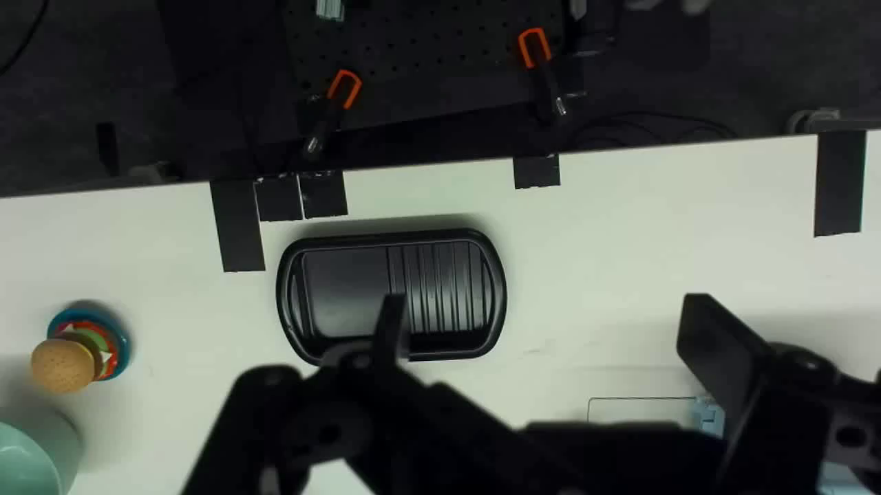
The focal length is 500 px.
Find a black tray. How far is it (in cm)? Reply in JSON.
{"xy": [436, 265], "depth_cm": 57.7}
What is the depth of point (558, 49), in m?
0.519
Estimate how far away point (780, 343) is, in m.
0.593
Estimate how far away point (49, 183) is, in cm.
143.0
